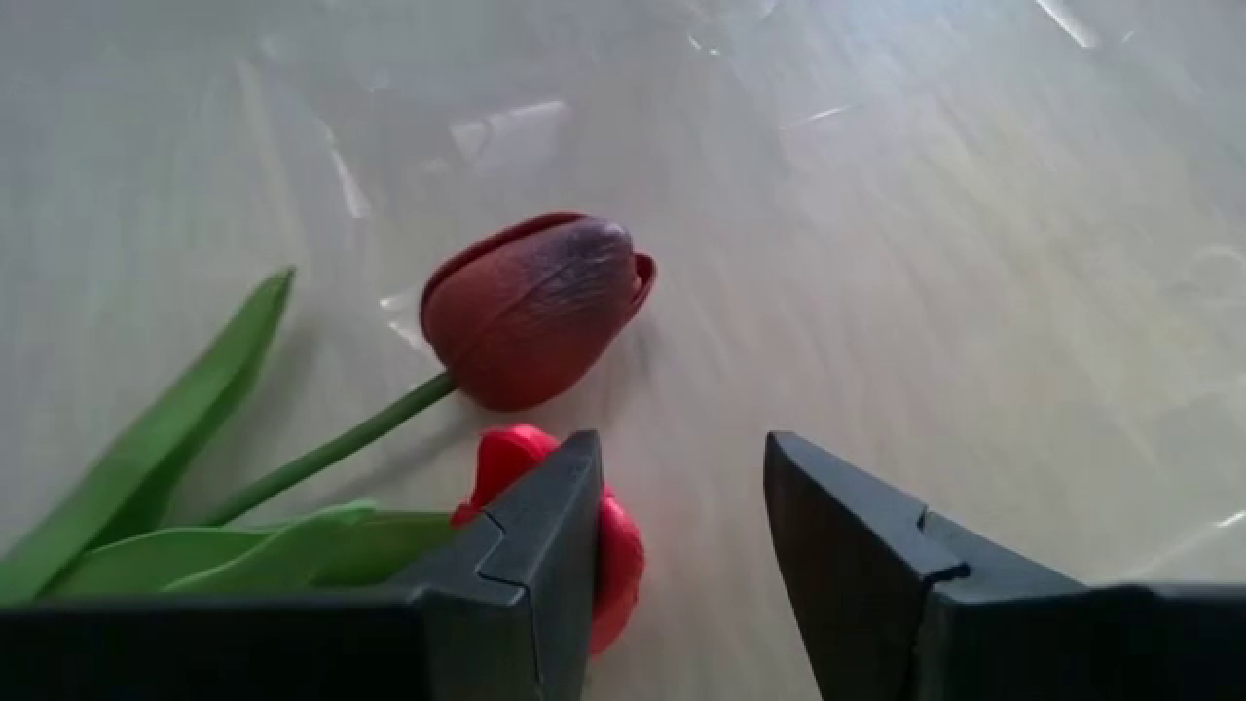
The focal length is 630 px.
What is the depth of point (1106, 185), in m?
0.177
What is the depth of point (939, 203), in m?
0.169
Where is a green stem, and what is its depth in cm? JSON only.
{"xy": [421, 398], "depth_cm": 12.3}
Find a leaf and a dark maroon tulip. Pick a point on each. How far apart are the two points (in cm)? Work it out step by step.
Leaf: at (113, 505), depth ≈ 11.3 cm
Dark maroon tulip: at (530, 302), depth ≈ 10.9 cm
Gap across the image ≈ 8.5 cm
Depth gap = 11.3 - 10.9 = 0.4 cm
Straight-line distance = √(gap across the image² + depth gap²) = √(8.5² + 0.4²) = 8.5 cm
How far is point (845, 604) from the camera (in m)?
0.075
